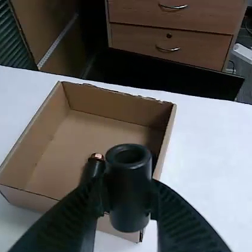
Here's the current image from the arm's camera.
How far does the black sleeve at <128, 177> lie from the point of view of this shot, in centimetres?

11.8 cm

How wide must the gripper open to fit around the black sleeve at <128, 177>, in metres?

0.022 m

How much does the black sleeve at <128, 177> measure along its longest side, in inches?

1.7 in

